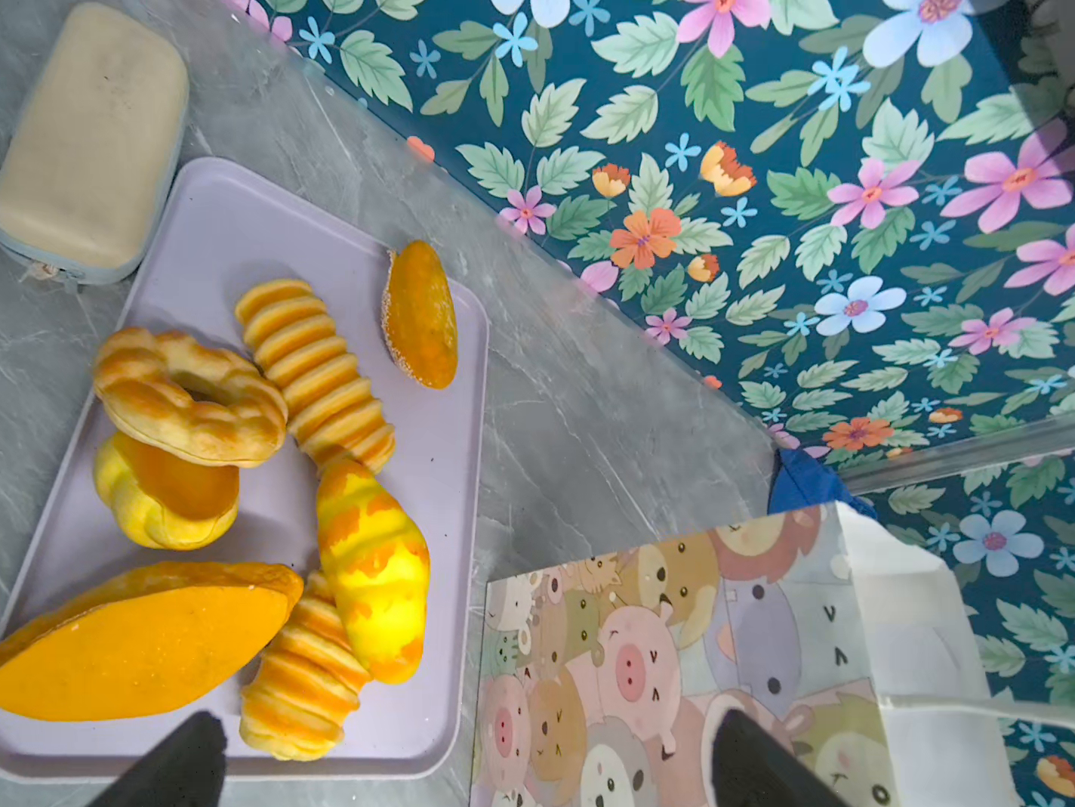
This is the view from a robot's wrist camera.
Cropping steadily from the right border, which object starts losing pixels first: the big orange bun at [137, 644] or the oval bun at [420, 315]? the oval bun
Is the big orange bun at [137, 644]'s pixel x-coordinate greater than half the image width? no
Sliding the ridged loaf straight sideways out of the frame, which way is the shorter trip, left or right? left
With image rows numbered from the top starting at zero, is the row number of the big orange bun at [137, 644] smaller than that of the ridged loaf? no
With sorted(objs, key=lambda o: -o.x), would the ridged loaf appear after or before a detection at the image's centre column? after
